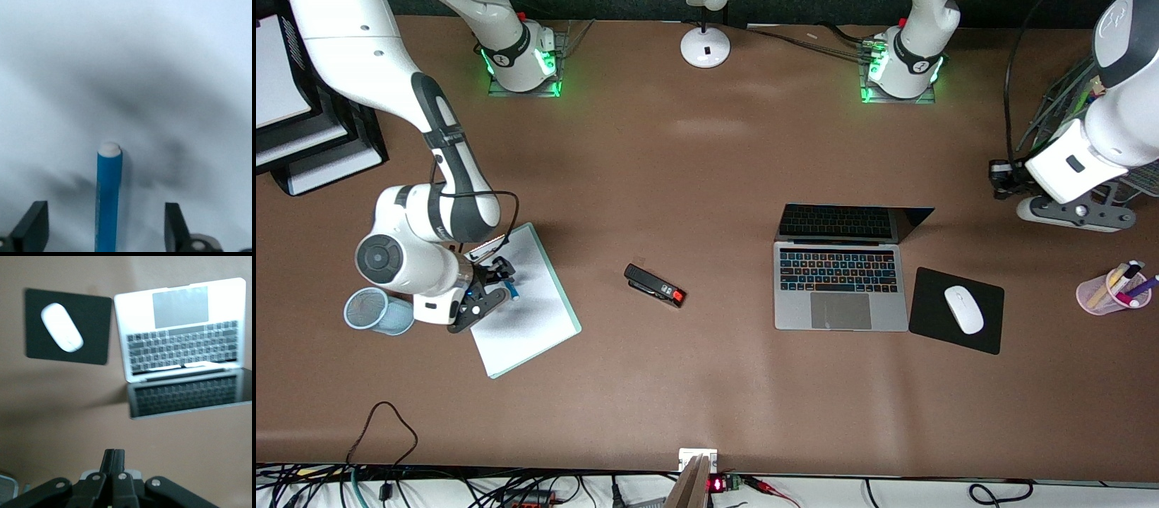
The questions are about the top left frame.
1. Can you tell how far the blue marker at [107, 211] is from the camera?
20.5 centimeters
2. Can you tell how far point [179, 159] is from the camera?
20.2 centimeters
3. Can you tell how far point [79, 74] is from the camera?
19.3 centimeters
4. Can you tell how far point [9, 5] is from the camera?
18.6 centimeters
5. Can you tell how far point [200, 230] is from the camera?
21.4 centimeters
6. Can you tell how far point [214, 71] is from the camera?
18.4 centimeters
